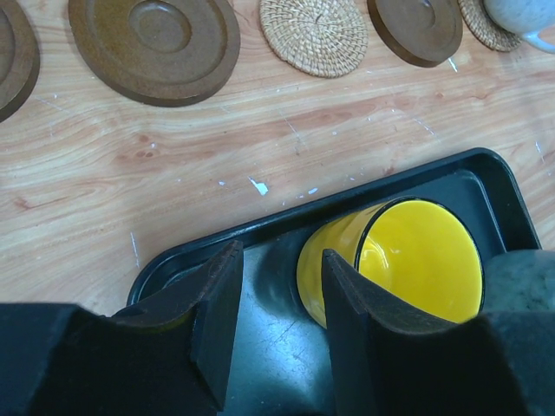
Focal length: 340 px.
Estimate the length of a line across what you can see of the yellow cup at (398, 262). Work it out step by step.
Physical span ≈ 11.1 cm
Edges: (298, 266), (480, 259)
Apparent span = √((480 − 298)² + (266 − 259)²) = 182 px
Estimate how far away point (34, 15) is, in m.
0.209
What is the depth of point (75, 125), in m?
0.208
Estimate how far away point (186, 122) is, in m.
0.233
